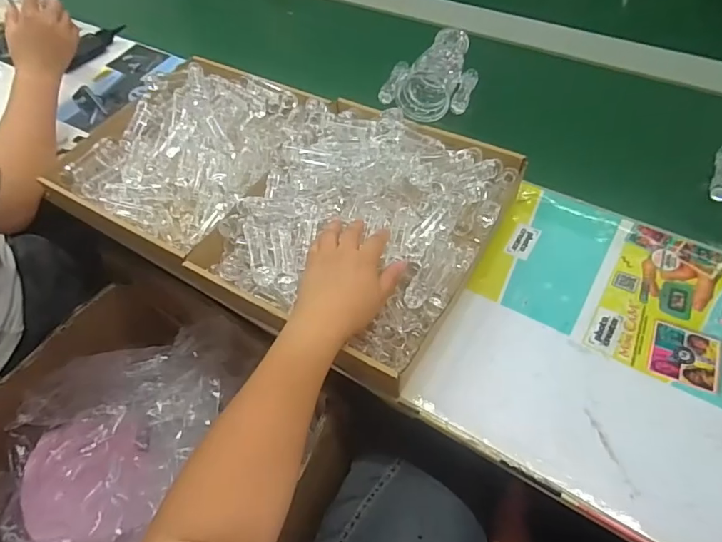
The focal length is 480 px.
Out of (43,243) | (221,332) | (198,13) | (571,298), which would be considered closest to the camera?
(571,298)

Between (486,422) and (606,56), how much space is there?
0.782 meters

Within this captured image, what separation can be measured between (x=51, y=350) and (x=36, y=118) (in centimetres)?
33.2

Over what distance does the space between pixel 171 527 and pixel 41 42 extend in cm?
70.4

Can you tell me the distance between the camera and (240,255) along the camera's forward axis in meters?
0.546

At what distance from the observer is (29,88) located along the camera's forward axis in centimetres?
68.8

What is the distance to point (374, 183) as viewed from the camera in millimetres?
571

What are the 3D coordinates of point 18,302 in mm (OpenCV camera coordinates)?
(-536, 49, 749)

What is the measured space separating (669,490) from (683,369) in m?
0.118

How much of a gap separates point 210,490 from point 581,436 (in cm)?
32.9

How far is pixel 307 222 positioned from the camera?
1.750 ft

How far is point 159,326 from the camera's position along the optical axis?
878mm

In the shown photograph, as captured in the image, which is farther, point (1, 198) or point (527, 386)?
point (1, 198)

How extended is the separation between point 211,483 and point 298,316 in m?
0.153

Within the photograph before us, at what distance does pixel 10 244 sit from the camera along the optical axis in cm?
77.6

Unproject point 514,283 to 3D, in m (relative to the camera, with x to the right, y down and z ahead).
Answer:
(0.172, 0.014, 0.539)

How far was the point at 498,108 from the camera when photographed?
81.5 cm

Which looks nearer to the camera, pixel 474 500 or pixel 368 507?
pixel 368 507

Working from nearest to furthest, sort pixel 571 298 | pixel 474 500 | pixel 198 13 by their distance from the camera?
1. pixel 571 298
2. pixel 474 500
3. pixel 198 13

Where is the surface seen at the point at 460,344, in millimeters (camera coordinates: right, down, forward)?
(105, 78, 503)

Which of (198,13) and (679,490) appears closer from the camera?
(679,490)

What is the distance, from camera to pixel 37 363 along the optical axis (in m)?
0.661

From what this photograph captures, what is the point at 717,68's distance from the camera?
0.758m
